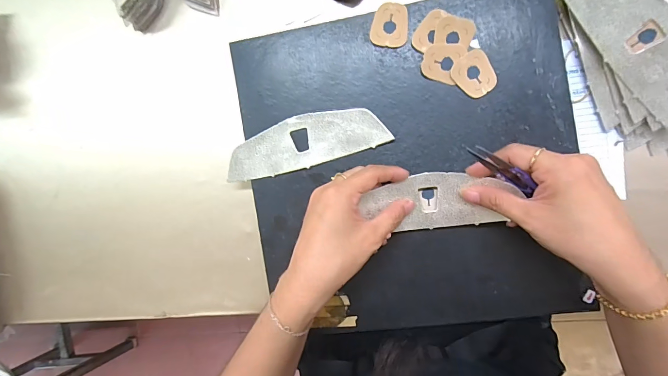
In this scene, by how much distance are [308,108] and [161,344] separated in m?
1.284

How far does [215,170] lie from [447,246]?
0.850ft

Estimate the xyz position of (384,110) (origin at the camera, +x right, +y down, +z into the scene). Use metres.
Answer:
(0.048, -0.073, 0.314)

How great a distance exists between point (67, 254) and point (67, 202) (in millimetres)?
65

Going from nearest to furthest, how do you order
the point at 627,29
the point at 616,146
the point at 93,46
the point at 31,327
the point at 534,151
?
the point at 534,151
the point at 627,29
the point at 616,146
the point at 93,46
the point at 31,327

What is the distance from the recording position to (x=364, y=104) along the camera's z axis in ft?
1.036

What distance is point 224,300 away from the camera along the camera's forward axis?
0.374m

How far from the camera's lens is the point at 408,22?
0.995 feet

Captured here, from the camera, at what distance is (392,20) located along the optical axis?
304 millimetres

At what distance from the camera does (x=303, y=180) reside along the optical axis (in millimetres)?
331

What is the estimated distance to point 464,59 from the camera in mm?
297

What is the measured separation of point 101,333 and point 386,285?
135.8cm

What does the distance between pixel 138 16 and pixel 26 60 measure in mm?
172

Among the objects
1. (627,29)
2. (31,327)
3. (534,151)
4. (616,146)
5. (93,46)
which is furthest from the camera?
(31,327)

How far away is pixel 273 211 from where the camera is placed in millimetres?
338

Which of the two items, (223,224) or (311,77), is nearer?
(311,77)

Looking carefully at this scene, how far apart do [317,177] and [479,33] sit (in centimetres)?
19.7

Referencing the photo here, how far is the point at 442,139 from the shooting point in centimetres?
30.9

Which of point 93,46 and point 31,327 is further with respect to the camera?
point 31,327

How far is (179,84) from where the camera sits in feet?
1.221

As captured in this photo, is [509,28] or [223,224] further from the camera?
[223,224]

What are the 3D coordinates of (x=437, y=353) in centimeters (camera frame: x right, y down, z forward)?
(10.2, 16.3, 32.7)

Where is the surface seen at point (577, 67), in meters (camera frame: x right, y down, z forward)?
(0.225, -0.111, 0.305)
